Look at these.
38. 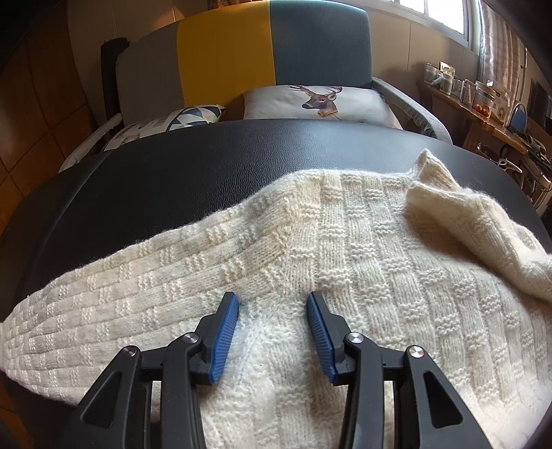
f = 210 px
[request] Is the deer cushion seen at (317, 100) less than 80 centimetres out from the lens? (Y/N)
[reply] Y
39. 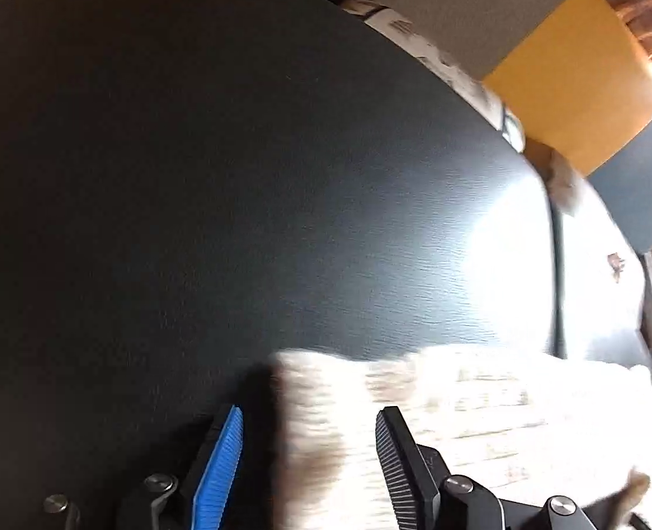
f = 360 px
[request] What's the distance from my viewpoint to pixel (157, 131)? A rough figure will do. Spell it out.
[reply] Sixteen centimetres
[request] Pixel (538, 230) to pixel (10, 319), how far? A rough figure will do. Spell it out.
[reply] Thirty-nine centimetres
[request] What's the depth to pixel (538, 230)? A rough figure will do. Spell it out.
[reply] Thirty-one centimetres
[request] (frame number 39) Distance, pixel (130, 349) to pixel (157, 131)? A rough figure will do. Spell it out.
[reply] Eleven centimetres
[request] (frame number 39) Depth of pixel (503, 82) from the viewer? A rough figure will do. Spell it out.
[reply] Seventy-two centimetres
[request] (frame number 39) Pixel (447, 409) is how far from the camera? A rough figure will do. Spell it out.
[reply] Sixteen centimetres
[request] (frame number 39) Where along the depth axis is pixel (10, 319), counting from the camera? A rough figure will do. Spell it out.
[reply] Ten centimetres
